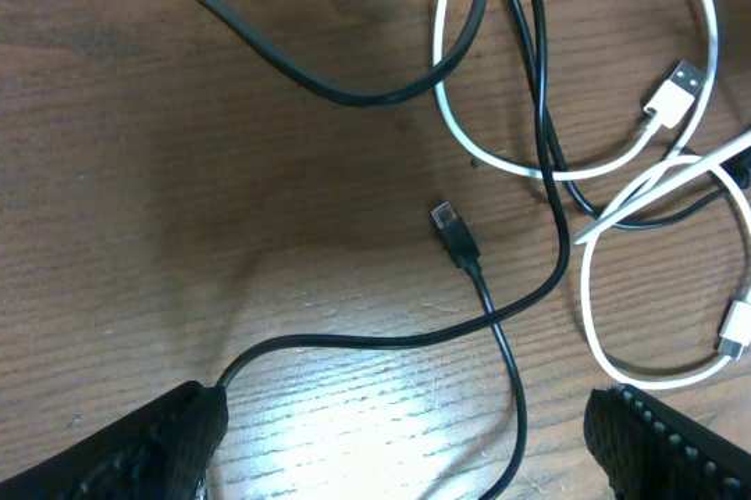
Is the plug at column 671, row 103 higher or lower than the gripper's aim point in the wrist camera, and by what distance, in centimeters? A rough figure will do. -> 5 cm up
What forward distance along the tool axis separates the fingertips from the plug at column 671, row 103, in centimeters? A rough figure will do. -> ~11 cm
Which side would I find the plug at column 671, row 103 on relative to my fingers, left or right? -> right
